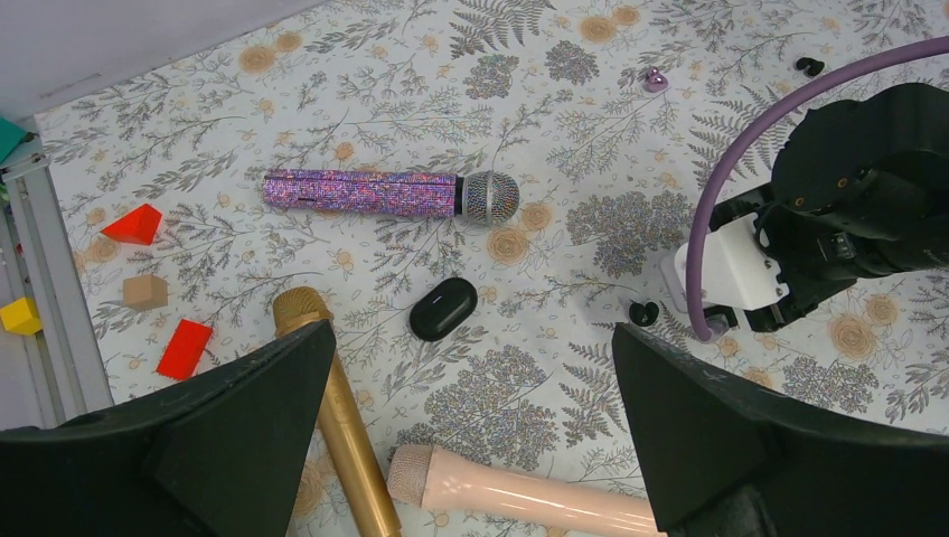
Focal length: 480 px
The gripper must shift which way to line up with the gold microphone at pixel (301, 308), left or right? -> Left, as far as I can tell.
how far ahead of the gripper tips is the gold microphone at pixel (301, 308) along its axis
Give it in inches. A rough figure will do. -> Around 6 inches to go.
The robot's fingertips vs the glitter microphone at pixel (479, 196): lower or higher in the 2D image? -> The robot's fingertips are lower in the 2D image.
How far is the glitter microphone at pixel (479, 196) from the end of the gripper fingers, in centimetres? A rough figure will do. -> About 29 centimetres.
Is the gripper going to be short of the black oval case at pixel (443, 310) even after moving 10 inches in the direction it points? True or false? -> False
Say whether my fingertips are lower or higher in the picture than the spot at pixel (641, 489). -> The fingertips are higher in the picture.
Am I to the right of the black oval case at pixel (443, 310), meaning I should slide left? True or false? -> True
